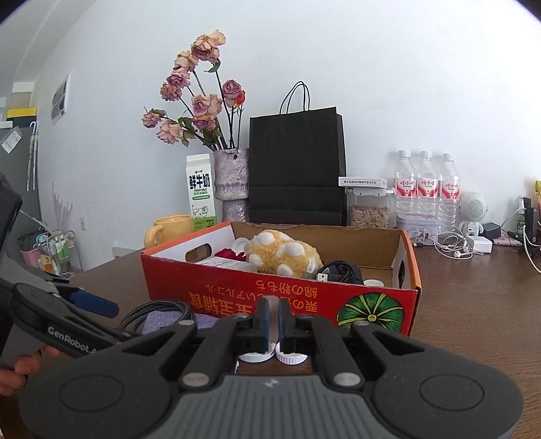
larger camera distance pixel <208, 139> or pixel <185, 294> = pixel <208, 139>
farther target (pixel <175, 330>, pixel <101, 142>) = pixel <101, 142>
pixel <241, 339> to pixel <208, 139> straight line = 72.1 cm
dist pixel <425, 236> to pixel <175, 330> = 58.6 cm
